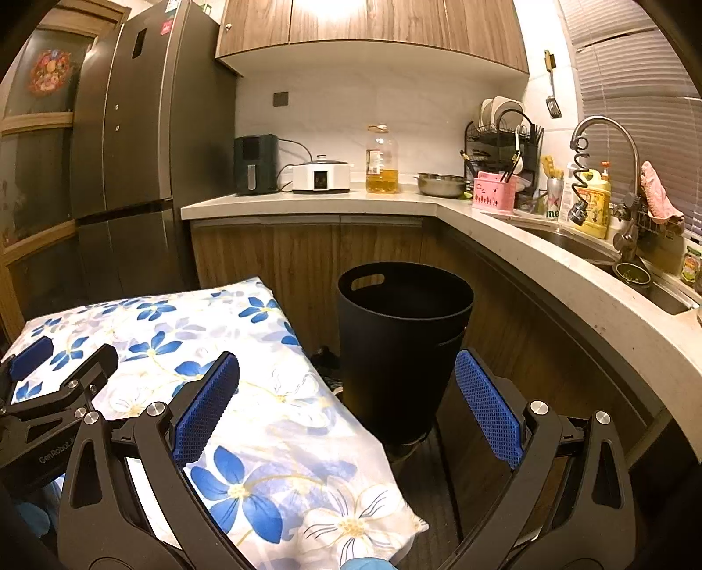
Distance between the surface at (474,256) and the surface at (151,298) please
In inches, please.
31.5 inches.

For this image, determine the depth of the surface at (151,298). In inches, please.
19.7 inches.

Give me the range from the camera to the surface at (438,78). In inches, please.
44.6 inches.

